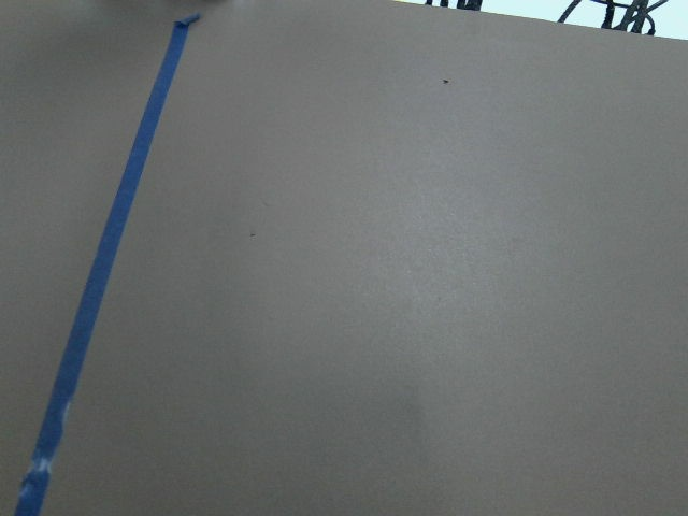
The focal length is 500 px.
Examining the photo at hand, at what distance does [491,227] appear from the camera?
0.975ft

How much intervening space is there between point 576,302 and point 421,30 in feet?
0.741

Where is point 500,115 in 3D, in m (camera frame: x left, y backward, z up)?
(-0.106, -0.339, 0.096)

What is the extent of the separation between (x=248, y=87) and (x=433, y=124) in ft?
0.409

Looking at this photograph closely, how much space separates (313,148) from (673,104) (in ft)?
0.877

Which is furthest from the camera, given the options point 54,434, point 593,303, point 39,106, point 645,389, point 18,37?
point 18,37

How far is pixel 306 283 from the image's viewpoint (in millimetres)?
269

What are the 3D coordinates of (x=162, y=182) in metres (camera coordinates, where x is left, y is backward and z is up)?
(0.106, -0.289, 0.043)

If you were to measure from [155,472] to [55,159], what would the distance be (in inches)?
7.37

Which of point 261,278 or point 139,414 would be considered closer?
point 139,414

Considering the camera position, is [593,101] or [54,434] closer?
[54,434]

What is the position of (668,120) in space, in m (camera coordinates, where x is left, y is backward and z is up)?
(-0.230, -0.353, 0.096)

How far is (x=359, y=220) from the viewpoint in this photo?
0.952 ft

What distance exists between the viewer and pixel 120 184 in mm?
286

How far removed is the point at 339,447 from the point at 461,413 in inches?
2.47

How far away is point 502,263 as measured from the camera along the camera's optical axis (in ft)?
0.940

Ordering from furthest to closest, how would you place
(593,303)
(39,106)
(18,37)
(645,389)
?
(18,37)
(39,106)
(593,303)
(645,389)

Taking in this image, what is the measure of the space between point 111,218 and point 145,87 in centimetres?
9.8

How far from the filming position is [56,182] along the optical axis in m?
0.282

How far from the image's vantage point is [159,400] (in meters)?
0.235

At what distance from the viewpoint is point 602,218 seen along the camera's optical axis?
1.011 feet

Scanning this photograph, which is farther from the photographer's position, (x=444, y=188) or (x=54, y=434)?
(x=444, y=188)

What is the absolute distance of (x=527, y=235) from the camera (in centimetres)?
29.7
